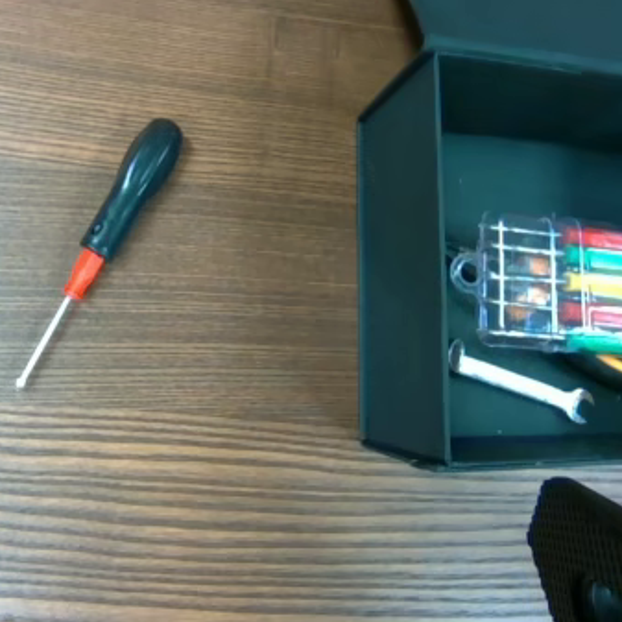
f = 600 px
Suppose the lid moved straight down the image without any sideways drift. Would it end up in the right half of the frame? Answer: yes
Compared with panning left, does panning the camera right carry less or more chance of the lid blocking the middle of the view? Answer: more
